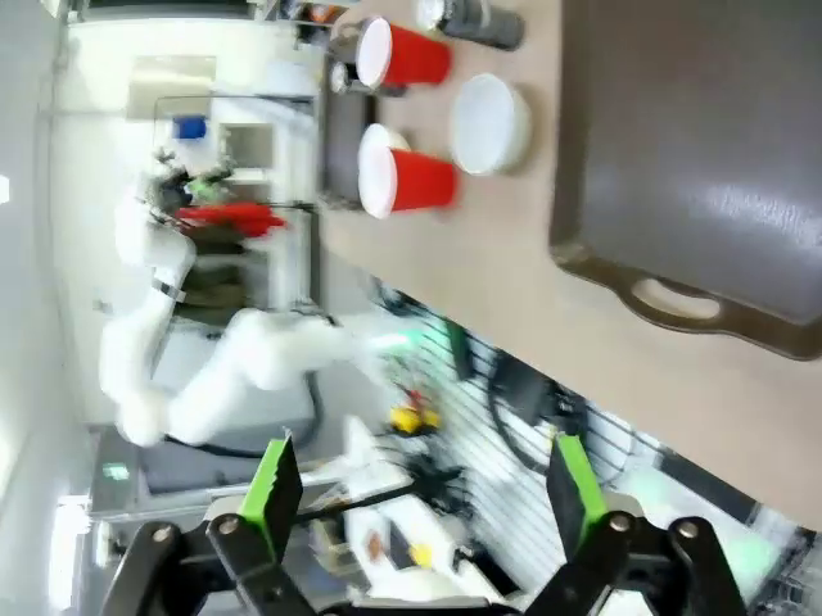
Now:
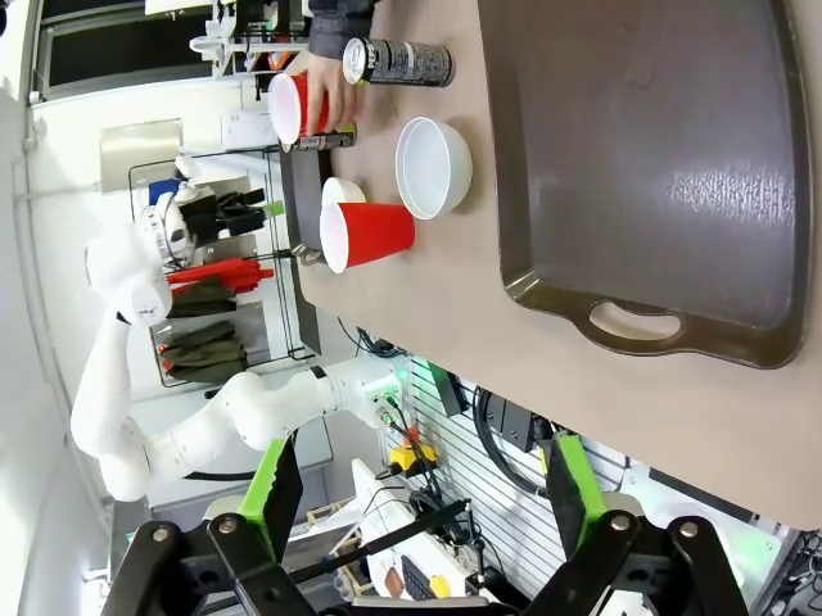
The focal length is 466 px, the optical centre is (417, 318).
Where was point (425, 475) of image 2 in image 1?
[422, 438]
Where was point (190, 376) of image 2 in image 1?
[194, 316]
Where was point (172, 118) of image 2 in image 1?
[207, 55]
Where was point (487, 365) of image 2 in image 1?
[514, 328]
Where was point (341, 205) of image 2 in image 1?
[391, 150]
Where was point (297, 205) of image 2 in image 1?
[330, 152]
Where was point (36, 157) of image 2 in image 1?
[66, 75]
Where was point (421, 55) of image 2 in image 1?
[495, 16]
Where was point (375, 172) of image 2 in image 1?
[424, 125]
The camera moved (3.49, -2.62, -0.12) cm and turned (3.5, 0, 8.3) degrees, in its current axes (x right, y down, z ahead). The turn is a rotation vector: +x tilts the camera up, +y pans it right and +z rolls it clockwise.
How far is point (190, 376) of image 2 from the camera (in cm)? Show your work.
In image 1: (194, 316)
Lens distortion: too large to triangulate
Depth by eye ~ 391.9 cm
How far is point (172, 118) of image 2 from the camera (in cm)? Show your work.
In image 1: (207, 55)
Lens distortion: too large to triangulate
Depth by eye ~ 329.6 cm
